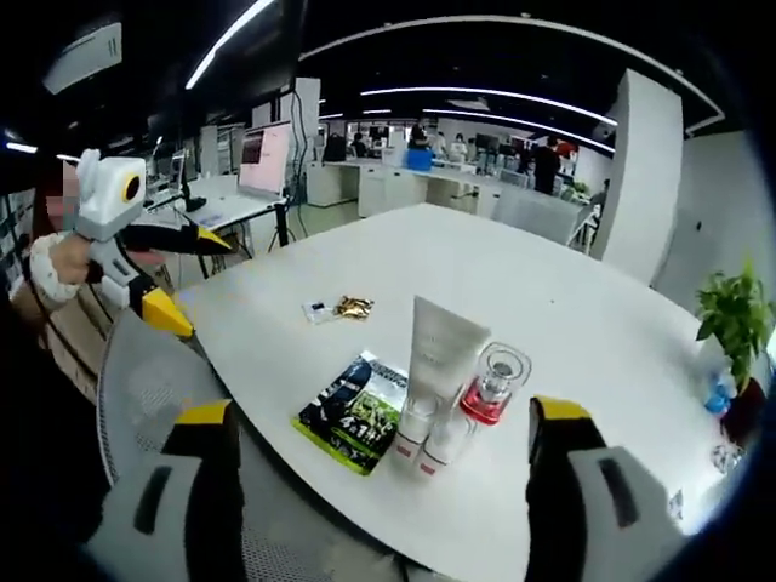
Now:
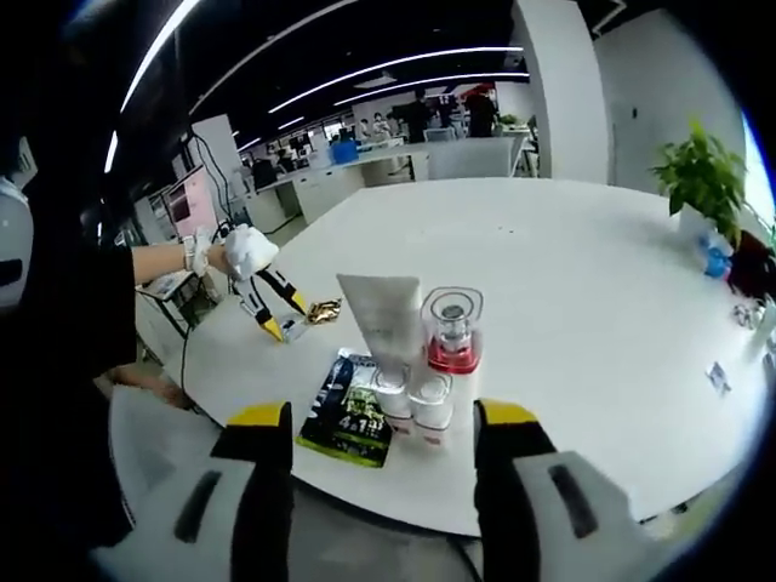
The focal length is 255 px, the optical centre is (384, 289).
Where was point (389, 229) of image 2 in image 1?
[442, 254]
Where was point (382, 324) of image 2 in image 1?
[440, 356]
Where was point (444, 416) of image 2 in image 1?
[451, 453]
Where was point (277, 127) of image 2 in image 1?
[362, 111]
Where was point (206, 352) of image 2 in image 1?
[225, 298]
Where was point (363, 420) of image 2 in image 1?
[364, 426]
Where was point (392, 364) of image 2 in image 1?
[427, 392]
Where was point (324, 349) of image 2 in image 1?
[346, 345]
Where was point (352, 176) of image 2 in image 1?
[418, 185]
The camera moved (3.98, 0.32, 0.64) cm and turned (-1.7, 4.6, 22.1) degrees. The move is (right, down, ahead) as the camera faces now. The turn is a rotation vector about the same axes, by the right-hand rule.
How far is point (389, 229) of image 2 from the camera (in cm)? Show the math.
In image 1: (442, 254)
Lens distortion: small
With the camera's turn undone = (442, 254) rotated by (1.7, -4.6, -22.1) degrees = (403, 232)
Disparity in x = 403 - 389 = 14 px
Pixels from centre = 403 - 384 = 19 px
Depth = (focal length · move right - pixels from centre · move ahead) / disparity = (255 · 3.98 - 19 · 0.64) / 14 = (1014.9 - 12.16) / 14 = 1002.74 / 14 = 71.6 cm
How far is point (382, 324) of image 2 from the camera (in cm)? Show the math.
In image 1: (440, 356)
Lens distortion: small
With the camera's turn undone = (440, 356) rotated by (1.7, -4.6, -22.1) degrees = (438, 326)
Disparity in x = 438 - 382 = 56 px
Pixels from centre = 438 - 384 = 54 px
Depth = (focal length · move right - pixels from centre · move ahead) / disparity = (255 · 3.98 - 54 · 0.64) / 56 = (1014.9 - 34.56) / 56 = 980.34 / 56 = 17.5 cm
